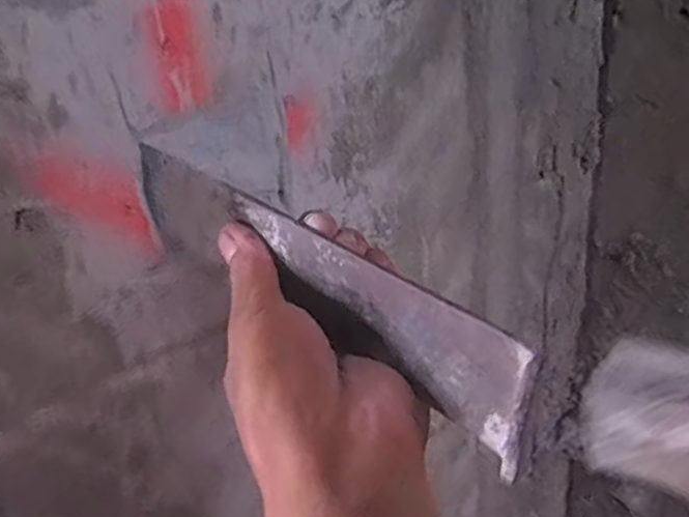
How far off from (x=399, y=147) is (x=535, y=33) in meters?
0.144

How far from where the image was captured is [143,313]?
38.7 centimetres

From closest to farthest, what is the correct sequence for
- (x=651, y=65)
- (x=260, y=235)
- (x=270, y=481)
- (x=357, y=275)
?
(x=270, y=481)
(x=357, y=275)
(x=260, y=235)
(x=651, y=65)

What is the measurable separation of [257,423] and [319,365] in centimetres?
3.1

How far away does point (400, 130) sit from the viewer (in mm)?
465

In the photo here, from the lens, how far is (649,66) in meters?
0.533

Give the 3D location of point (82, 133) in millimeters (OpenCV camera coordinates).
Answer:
(-129, -61, 337)

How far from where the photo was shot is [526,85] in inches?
20.65

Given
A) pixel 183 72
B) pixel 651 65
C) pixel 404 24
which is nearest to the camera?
pixel 183 72

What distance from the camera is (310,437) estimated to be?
0.235 meters

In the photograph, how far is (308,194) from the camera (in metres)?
0.437

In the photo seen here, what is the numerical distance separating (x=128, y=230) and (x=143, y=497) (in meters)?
0.178

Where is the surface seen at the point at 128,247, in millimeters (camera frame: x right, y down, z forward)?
(-117, -6, 370)

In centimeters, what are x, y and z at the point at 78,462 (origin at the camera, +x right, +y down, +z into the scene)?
(-15.5, 11.9, 39.0)

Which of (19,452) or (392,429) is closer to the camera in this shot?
(392,429)

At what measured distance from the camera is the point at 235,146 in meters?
0.401

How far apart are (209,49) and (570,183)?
0.360m

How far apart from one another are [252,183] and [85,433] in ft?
0.578

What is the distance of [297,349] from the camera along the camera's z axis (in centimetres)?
25.2

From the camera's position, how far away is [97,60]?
33.2 cm

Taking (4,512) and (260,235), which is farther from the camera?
(4,512)

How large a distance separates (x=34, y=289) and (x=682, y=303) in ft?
1.665

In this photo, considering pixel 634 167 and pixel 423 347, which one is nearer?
pixel 423 347
